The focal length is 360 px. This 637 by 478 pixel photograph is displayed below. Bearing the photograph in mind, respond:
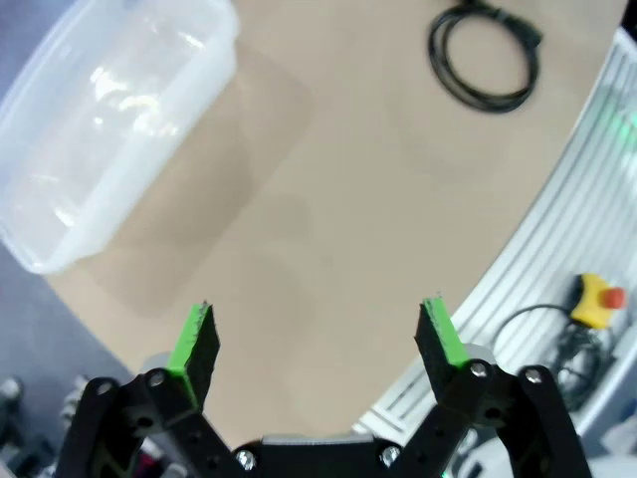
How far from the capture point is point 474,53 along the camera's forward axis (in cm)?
39.0

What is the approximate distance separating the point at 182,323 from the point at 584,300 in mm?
615

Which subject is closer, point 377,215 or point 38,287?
point 377,215

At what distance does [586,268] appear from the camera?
53.8 centimetres

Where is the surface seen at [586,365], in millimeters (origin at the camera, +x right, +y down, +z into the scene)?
(516, 233, 528)

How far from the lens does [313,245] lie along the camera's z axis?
39.7 centimetres

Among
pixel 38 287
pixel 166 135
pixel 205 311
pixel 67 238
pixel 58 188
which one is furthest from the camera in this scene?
pixel 38 287

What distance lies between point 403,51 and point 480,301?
1.292ft

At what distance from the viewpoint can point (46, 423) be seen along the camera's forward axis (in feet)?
4.342

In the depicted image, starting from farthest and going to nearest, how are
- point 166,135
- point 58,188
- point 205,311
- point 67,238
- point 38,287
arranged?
point 38,287 > point 58,188 > point 166,135 > point 67,238 > point 205,311

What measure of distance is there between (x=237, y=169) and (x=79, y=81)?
0.260 meters

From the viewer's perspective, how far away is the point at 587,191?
1.750ft

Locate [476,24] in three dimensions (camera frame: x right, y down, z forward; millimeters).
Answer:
(213, -296, 389)

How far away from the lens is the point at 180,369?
9.9cm

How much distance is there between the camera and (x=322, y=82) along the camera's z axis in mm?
394

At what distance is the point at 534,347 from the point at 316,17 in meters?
0.624

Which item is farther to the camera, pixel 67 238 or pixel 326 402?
pixel 326 402

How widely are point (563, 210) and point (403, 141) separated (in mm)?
371

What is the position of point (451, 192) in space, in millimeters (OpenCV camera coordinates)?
(153, -60, 394)

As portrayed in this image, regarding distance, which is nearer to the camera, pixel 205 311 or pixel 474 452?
pixel 205 311

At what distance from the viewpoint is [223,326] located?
40.0cm

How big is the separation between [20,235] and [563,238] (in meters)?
0.798

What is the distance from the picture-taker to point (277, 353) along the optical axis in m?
0.400
